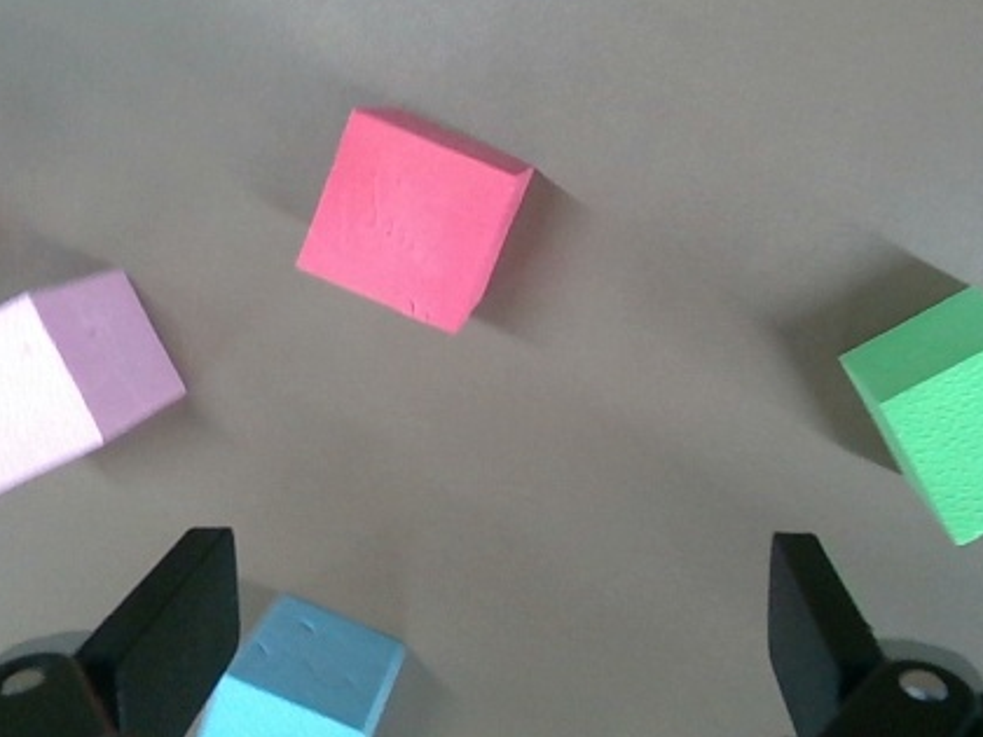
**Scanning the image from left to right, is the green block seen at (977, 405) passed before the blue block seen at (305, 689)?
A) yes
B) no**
B

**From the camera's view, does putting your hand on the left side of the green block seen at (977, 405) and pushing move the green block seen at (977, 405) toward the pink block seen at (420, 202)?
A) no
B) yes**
A

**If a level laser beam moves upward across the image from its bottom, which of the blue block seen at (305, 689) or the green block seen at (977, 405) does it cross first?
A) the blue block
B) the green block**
A

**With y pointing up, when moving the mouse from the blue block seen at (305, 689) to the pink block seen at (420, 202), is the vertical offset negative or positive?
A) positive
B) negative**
A

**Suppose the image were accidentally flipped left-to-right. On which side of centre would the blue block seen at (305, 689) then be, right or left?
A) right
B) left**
A

